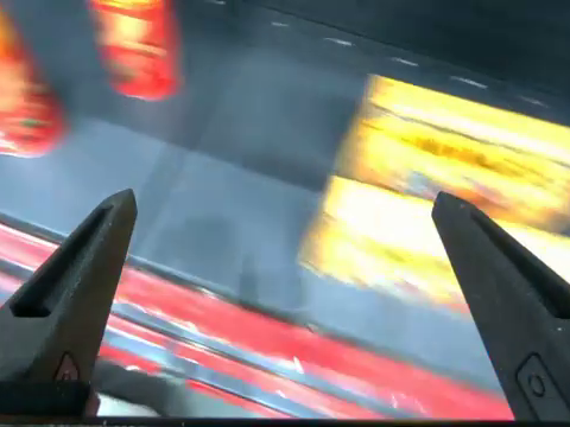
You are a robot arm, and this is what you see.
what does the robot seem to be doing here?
it looks like it's moving over a store-style shelf to pick up or arrange packaged goods.
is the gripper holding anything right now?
no, nothing between the fingers
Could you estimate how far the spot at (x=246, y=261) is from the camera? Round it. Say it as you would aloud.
thirty-four centimetres
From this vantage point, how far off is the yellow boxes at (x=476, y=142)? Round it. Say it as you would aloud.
thirty centimetres
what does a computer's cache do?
it keeps recently or often used data close by so it can be fetched faster.
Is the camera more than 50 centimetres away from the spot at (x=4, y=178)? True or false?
false
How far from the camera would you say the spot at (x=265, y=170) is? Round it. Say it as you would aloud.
thirty-nine centimetres
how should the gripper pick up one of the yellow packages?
grip it gently across its narrow side
